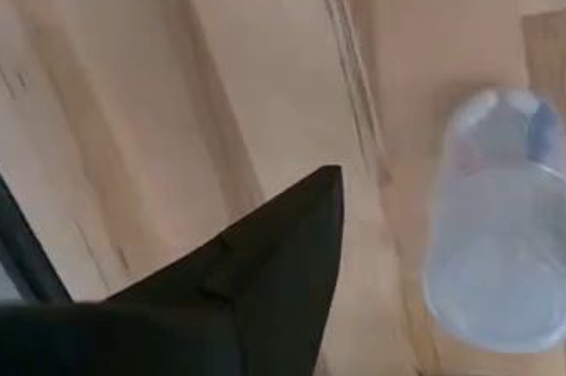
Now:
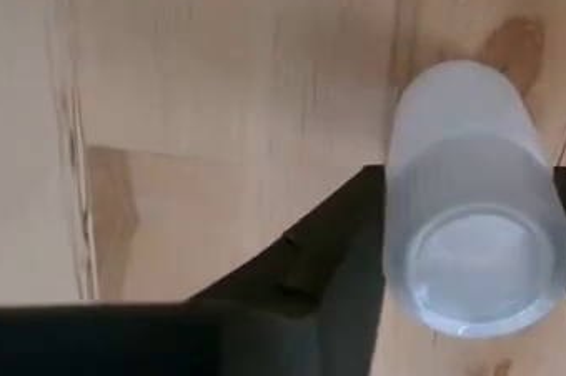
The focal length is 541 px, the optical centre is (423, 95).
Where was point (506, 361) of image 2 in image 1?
out of view
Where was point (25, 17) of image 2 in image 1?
out of view
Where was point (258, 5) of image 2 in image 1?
out of view
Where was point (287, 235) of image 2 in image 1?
on the gripper
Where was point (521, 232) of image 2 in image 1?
moved
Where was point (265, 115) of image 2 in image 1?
out of view
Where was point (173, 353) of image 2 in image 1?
on the gripper
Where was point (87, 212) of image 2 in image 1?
out of view
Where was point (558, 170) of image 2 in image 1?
on the gripper
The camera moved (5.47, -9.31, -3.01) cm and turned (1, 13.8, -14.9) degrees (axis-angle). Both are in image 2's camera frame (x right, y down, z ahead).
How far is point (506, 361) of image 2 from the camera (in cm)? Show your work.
Same point in image 1: out of view, so can't triangulate
Estimated depth ≈ 17.5 cm
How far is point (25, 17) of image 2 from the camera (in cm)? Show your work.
Same point in image 1: out of view, so can't triangulate
Estimated depth ≈ 13.7 cm
